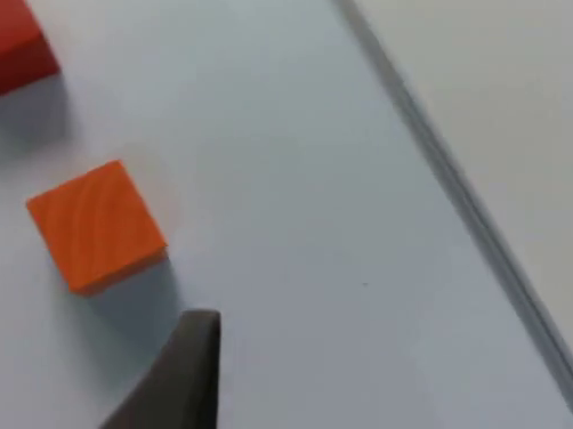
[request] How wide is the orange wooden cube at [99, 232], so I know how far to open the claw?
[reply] Approximately 1.8 inches.
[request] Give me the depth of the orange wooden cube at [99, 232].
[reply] That's 12.5 inches.
